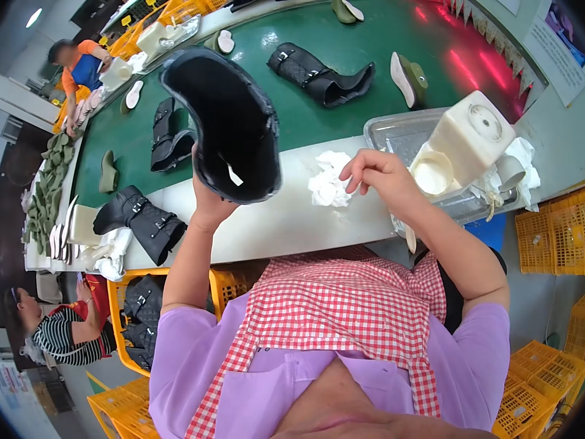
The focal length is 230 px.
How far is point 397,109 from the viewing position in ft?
1.755

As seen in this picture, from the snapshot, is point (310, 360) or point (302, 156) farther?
point (302, 156)

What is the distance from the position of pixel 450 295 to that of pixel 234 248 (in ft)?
1.616

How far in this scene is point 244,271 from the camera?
31.34 inches

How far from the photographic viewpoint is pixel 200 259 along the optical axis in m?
0.352

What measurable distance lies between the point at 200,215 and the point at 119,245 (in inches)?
21.55

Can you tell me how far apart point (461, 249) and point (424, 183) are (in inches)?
7.26

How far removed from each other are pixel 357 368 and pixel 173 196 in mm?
647

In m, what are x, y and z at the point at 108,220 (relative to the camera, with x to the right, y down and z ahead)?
(-0.583, 0.003, 0.539)

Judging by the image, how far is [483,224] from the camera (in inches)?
25.22

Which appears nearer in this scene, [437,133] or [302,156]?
[437,133]

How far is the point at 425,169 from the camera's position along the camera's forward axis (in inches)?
15.96

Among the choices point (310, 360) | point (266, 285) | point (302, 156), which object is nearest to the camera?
point (310, 360)

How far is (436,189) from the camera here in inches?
15.46

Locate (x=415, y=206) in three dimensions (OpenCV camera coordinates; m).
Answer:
(0.157, -0.016, 0.256)

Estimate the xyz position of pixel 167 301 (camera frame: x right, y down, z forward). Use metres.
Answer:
(-0.231, 0.152, 0.350)

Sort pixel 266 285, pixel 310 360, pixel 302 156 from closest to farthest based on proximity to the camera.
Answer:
1. pixel 310 360
2. pixel 266 285
3. pixel 302 156

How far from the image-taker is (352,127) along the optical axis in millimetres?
555

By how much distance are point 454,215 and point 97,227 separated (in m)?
0.982

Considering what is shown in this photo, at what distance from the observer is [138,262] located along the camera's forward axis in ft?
2.032

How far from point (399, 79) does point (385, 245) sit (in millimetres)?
854

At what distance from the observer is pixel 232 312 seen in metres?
0.292
